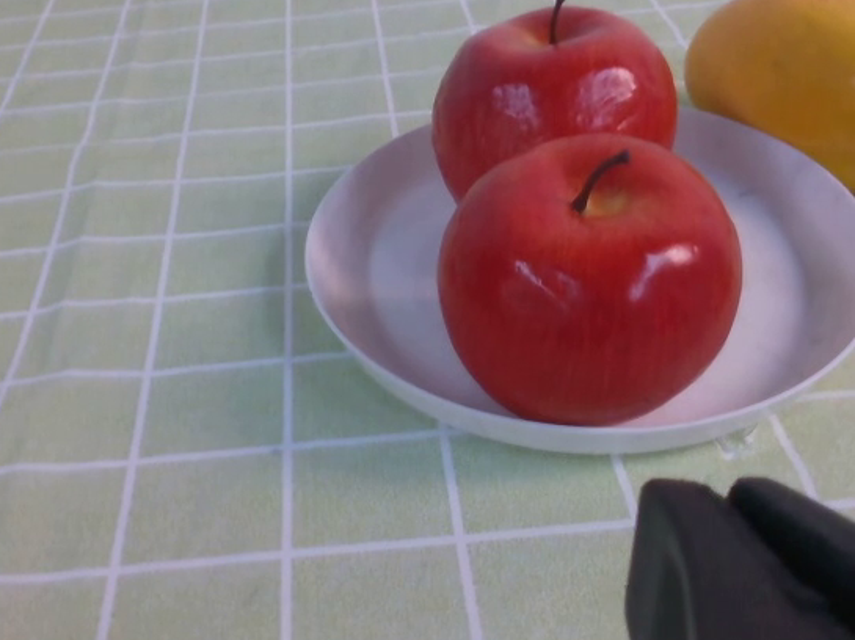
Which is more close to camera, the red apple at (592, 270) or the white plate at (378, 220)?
red apple
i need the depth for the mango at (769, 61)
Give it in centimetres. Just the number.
34.2
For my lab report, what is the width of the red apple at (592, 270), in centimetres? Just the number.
7.7
